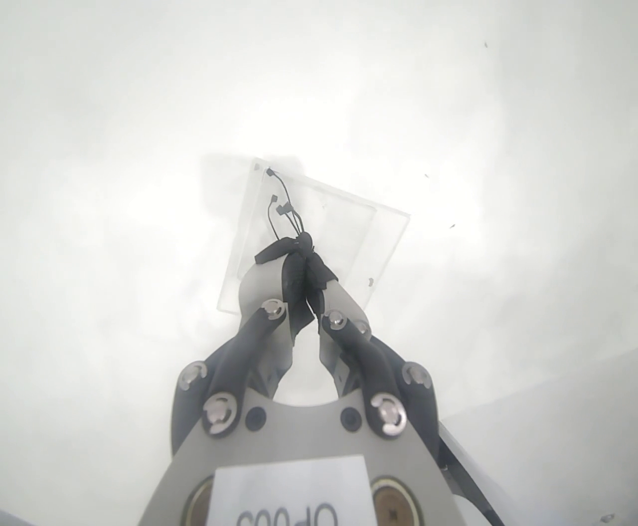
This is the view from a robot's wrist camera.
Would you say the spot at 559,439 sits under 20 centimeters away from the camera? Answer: No.
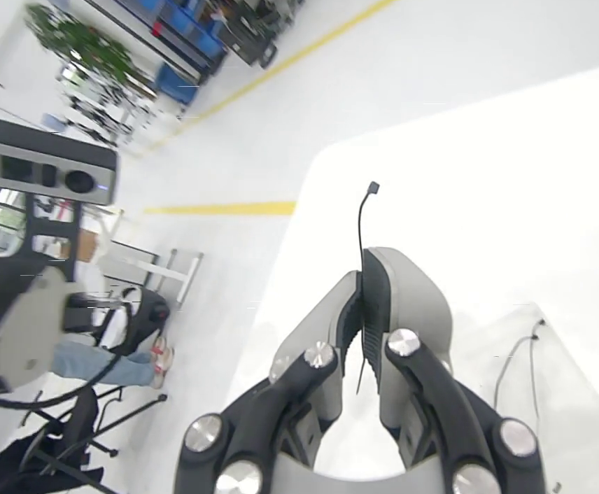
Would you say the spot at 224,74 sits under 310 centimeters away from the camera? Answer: No.
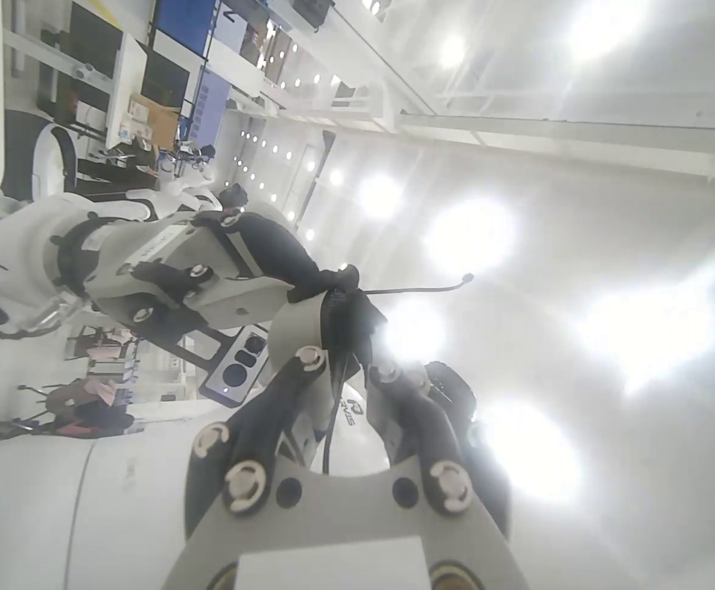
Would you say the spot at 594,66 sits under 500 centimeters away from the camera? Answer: Yes.
